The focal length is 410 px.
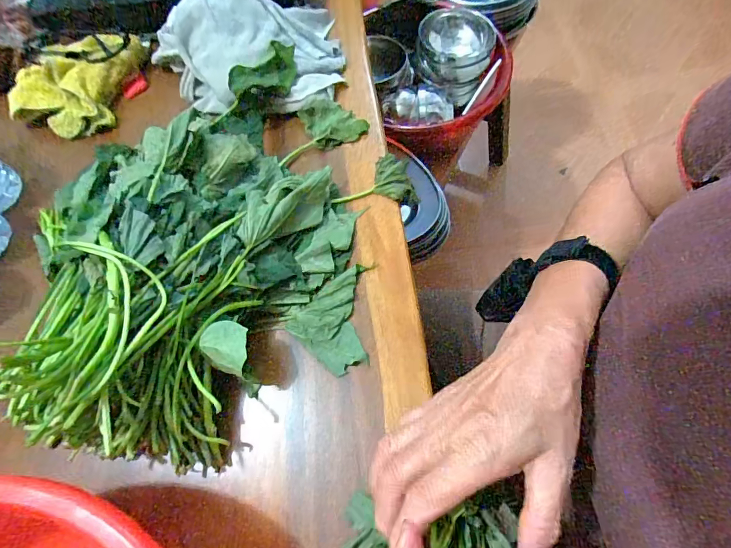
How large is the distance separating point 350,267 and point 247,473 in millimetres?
195

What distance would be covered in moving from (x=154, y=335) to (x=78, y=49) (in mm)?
458

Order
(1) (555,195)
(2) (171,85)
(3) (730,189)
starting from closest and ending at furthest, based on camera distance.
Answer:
(3) (730,189) → (2) (171,85) → (1) (555,195)

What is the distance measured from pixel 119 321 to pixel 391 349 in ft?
0.682

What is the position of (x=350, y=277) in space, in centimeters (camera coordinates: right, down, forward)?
(-1.4, 0.4, 38.5)

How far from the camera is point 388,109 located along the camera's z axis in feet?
2.238

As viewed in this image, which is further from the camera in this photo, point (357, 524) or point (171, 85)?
point (171, 85)

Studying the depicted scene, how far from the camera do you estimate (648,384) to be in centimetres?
23.6

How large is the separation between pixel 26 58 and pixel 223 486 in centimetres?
59.0

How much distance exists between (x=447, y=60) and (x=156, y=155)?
51.7cm

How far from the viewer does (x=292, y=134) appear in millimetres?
479

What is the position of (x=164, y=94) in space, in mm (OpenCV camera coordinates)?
(-275, -244, 563)

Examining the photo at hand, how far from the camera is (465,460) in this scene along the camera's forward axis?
0.223 meters

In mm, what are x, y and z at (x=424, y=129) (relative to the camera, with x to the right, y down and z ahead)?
(93, -231, 660)

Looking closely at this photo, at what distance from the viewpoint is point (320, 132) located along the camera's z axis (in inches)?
17.98

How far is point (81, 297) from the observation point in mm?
307

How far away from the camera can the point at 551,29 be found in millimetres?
1407

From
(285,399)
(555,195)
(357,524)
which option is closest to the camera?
(357,524)

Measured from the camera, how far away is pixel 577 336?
0.842 ft

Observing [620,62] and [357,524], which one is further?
[620,62]

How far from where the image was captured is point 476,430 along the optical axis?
0.232 meters

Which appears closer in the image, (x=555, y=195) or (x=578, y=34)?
(x=555, y=195)

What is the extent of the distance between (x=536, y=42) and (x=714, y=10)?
2.246 feet
